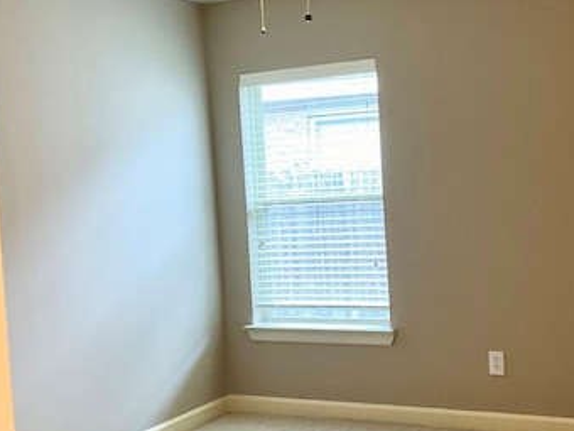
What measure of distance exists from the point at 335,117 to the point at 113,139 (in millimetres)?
1163

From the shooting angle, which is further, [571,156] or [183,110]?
[183,110]

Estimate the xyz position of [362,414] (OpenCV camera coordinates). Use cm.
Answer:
(41, 108, 478)

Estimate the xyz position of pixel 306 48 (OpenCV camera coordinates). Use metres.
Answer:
(0.11, -0.91, 4.81)

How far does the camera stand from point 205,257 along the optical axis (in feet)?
16.7

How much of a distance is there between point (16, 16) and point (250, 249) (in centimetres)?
185

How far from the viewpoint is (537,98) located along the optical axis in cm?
415

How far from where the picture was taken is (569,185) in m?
4.10

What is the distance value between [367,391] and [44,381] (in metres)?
1.69

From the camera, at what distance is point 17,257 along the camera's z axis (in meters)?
3.90

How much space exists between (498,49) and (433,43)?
349 millimetres

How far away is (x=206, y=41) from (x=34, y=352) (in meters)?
2.06

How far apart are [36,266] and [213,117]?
5.10ft

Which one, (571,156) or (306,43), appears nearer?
(571,156)

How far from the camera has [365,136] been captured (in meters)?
4.69

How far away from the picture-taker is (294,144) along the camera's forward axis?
16.2ft

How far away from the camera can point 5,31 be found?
389cm

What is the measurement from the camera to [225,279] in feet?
17.0

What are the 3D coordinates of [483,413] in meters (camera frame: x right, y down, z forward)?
(1.00, 1.00, 4.44)

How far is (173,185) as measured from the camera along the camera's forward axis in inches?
191
